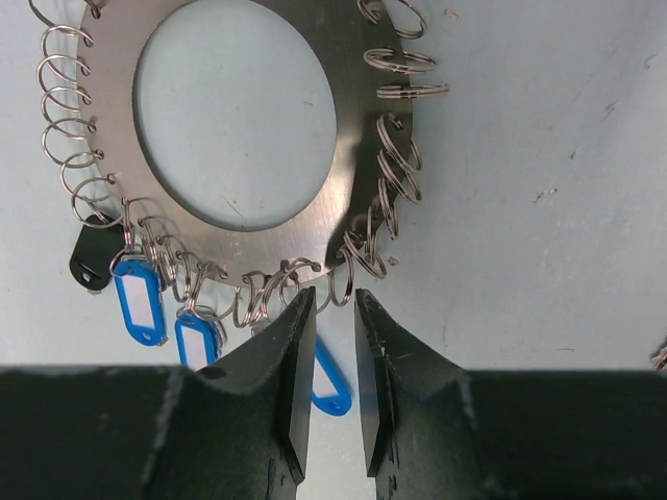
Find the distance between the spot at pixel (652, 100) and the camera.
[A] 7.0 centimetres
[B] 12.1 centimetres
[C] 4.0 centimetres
[B]
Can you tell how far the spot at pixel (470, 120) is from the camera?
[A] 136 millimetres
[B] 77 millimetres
[A]
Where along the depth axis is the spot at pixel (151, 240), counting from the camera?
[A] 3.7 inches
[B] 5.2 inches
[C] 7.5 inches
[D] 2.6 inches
[C]
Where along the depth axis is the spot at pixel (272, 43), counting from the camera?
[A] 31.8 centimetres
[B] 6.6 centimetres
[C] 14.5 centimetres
[C]
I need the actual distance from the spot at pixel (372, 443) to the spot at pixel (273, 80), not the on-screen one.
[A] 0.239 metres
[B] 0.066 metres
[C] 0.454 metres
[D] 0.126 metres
[D]
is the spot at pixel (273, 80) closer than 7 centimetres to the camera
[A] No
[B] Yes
[A]
